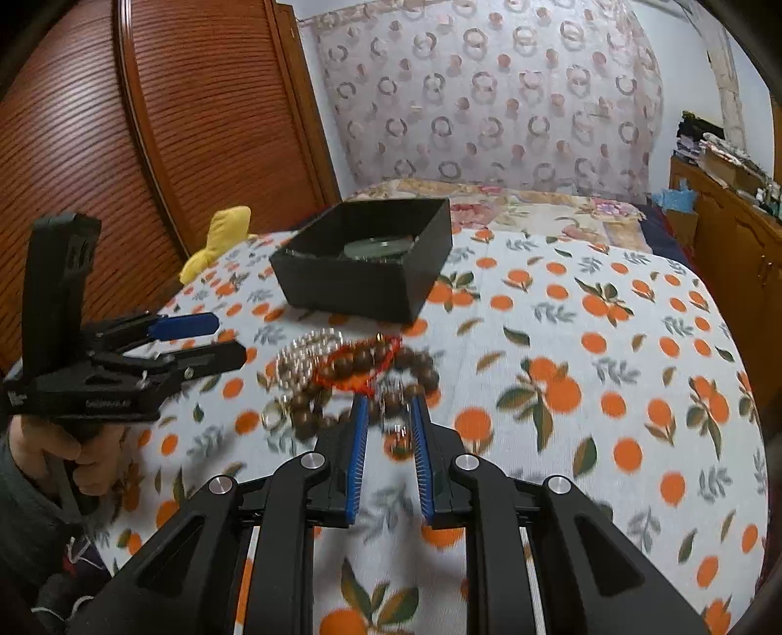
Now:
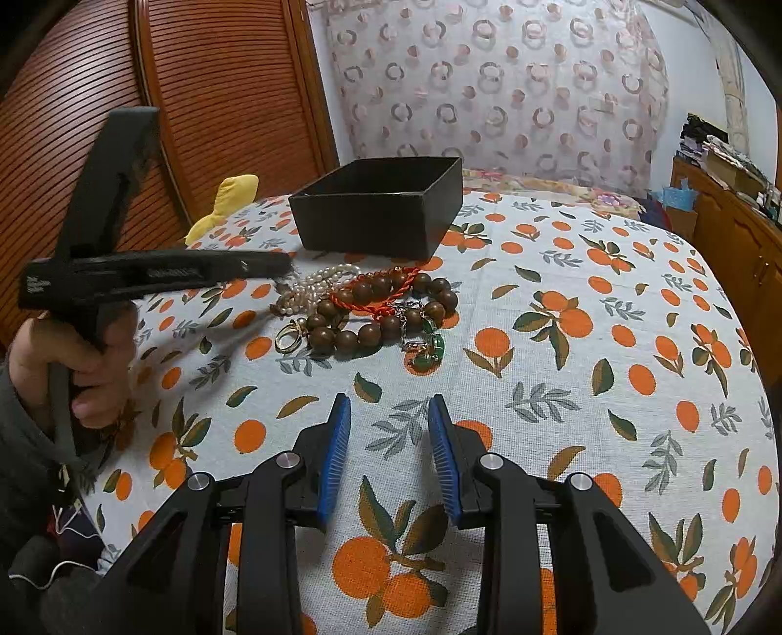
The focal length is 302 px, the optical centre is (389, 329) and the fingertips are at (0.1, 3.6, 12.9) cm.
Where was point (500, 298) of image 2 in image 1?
[485, 370]
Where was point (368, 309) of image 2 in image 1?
[349, 387]
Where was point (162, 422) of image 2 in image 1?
[164, 489]
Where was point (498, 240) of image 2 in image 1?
[487, 293]
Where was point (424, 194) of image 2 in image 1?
[404, 260]
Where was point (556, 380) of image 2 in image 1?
[536, 464]
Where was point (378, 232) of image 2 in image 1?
[360, 296]
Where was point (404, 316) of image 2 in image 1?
[383, 399]
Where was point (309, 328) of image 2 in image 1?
[292, 408]
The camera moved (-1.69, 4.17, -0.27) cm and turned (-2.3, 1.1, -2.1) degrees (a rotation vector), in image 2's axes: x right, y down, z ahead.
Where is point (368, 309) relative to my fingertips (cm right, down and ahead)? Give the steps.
Same point in image 1: (349, 387)
Lens distortion: small
With the camera's turn undone = (349, 387) rotated by (2.3, -1.1, 2.1) degrees = (342, 373)
Parallax in y = 373 − 309 = 64 px
Pixels from centre = 373 − 329 = 44 px
Depth = (focal length × move down − pixels from centre × move ahead) / parallax = (302 × 4.17 − 44 × (-0.27)) / 64 = (1259.34 − (-11.88)) / 64 = 1271.22 / 64 = 19.9 cm
Right of the camera = (x − centre x) × depth / focal length = (368 − 389) × 19.9 / 302 = -1.4 cm
Down from the camera = (y − centre y) × depth / focal length = (309 − 329) × 19.9 / 302 = -1.3 cm
From the fingertips = (right, down, depth) − fingertips = (-1.4, -1.3, 19.9) − (0.1, 3.6, 12.9) = (-1.5, -4.9, 7.0) cm
If I closed now, would that point be between the fingertips? no
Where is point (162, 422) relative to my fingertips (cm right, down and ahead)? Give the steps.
Same point in image 1: (164, 489)
Lens distortion: too large to triangulate
Estimated depth ≈ 15.5 cm
Right of the camera ≈ -15.4 cm
Down from the camera ≈ 6.3 cm
From the fingertips = (right, down, depth) − fingertips = (-15.4, 6.3, 15.5) − (0.1, 3.6, 12.9) = (-15.5, 2.7, 2.6) cm
If I closed now, would that point be between the fingertips? no
